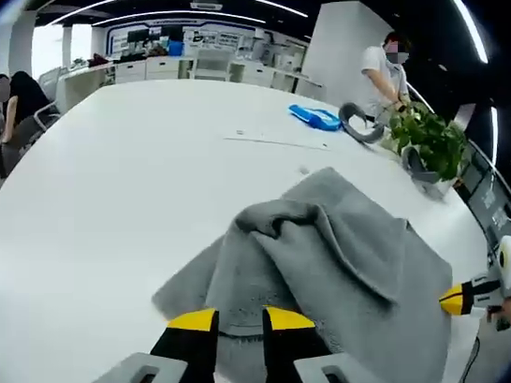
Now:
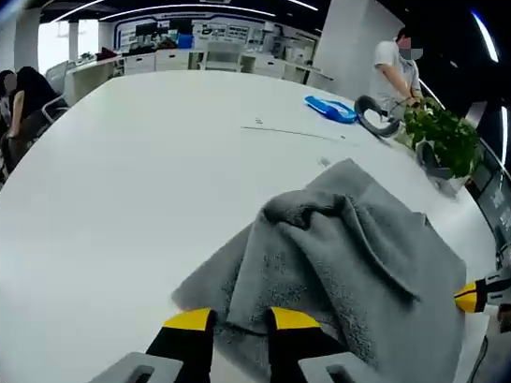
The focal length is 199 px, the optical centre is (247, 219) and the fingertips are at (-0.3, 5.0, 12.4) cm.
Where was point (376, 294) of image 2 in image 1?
[351, 300]
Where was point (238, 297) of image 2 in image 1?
[212, 303]
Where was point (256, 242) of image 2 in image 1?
[229, 250]
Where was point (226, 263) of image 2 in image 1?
[202, 269]
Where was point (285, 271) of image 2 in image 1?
[256, 278]
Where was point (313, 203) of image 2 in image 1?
[284, 213]
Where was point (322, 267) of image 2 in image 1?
[291, 274]
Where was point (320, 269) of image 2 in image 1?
[289, 276]
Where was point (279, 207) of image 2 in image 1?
[250, 217]
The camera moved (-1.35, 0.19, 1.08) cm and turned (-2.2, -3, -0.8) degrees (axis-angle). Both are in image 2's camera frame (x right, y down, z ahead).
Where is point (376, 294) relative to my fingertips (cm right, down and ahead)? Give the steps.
In image 1: (351, 300)
Lens distortion: too large to triangulate
Depth ≈ 14.5 cm
Right of the camera ≈ 11.9 cm
Down from the camera ≈ 6.9 cm
Offset = (right, down, depth) − fingertips = (11.9, 6.9, 14.5) − (-0.3, 5.0, 12.4) = (12.2, 1.9, 2.1) cm
Would the fingertips close on that exact spot? no
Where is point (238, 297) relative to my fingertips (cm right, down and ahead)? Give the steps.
In image 1: (212, 303)
Lens distortion: too large to triangulate
Depth ≈ 12.5 cm
Right of the camera ≈ -0.6 cm
Down from the camera ≈ 5.2 cm
Offset = (right, down, depth) − fingertips = (-0.6, 5.2, 12.5) − (-0.3, 5.0, 12.4) = (-0.3, 0.2, 0.1) cm
Would the fingertips close on that exact spot? yes
